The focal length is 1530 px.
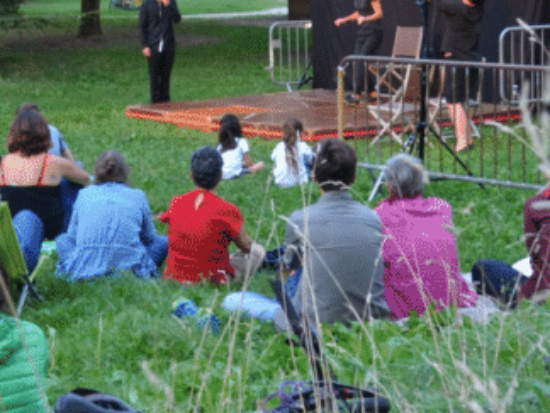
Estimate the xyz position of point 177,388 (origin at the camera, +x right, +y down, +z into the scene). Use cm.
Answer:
(-36, 67, 562)

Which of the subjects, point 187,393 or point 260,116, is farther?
point 260,116

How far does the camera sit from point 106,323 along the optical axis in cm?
705

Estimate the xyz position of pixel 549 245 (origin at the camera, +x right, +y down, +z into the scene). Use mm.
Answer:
(1008, 147, 5833)

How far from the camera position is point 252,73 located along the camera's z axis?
22812 millimetres

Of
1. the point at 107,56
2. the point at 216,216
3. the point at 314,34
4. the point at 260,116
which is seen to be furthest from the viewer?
the point at 107,56

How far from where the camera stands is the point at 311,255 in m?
5.82

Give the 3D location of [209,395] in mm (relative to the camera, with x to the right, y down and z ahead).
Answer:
(-222, 637, 5170)

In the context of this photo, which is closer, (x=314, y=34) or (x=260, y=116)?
(x=260, y=116)

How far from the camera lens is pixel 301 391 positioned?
3.85 m

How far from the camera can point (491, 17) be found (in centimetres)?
1806

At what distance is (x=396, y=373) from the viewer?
14.0 ft

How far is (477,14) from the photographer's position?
15.6 meters

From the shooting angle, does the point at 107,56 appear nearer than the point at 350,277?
No

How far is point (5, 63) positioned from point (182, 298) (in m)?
17.0

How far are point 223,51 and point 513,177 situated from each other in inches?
637

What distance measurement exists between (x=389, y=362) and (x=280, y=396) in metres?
0.73

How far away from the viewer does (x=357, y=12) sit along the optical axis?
17.1 meters

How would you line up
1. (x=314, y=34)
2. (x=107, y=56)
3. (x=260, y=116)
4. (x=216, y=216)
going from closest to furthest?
(x=216, y=216) → (x=260, y=116) → (x=314, y=34) → (x=107, y=56)

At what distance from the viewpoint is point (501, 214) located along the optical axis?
9.66 metres

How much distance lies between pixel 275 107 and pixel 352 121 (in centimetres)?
135

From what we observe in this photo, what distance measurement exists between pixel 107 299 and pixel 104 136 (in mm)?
7932

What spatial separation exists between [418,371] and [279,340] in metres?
2.11
